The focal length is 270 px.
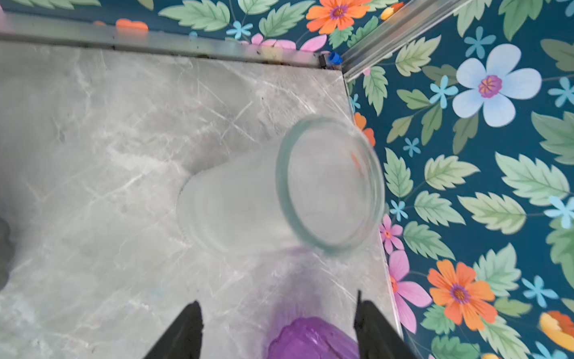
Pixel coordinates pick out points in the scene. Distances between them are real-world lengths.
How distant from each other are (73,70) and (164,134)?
0.097 m

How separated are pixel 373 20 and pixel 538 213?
0.307 metres

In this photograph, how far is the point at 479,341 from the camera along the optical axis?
394 millimetres

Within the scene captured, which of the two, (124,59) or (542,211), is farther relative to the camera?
(542,211)

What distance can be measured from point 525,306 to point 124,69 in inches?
20.56

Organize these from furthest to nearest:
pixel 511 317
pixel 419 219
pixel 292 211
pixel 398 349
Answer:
pixel 419 219 → pixel 511 317 → pixel 292 211 → pixel 398 349

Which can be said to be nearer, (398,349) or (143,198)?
(398,349)

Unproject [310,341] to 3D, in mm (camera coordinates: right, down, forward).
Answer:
(23, 151, 284)

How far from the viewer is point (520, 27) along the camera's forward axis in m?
0.301

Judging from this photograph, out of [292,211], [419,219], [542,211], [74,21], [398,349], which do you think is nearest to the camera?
[398,349]

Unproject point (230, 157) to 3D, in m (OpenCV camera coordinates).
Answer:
(-0.067, -0.026, 0.320)

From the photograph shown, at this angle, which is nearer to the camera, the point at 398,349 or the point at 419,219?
the point at 398,349

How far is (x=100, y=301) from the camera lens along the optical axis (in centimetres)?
23.6

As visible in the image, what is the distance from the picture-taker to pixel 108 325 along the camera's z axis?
0.779 feet

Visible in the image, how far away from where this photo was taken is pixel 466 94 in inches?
14.02

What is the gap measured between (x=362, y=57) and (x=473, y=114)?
181mm

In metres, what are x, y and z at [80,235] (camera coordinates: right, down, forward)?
(-0.180, 0.045, 0.234)

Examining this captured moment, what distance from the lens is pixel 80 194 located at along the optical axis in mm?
237

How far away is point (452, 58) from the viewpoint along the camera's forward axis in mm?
363

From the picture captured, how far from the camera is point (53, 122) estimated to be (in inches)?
9.18

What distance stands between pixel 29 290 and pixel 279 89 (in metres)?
0.319

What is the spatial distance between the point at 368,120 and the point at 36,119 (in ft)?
1.489

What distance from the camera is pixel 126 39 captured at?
28.5 centimetres
